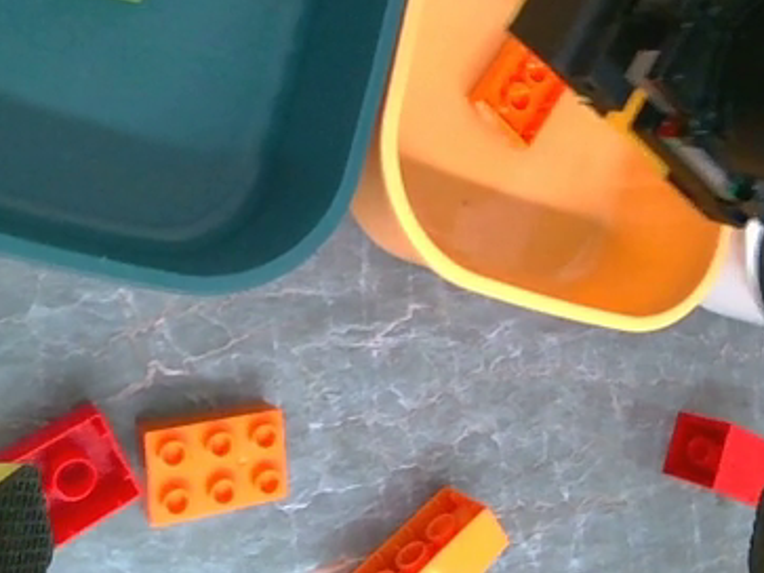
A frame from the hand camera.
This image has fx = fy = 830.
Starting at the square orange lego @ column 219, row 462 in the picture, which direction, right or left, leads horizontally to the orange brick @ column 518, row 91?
right

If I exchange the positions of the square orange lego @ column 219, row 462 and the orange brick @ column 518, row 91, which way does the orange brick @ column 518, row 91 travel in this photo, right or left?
left

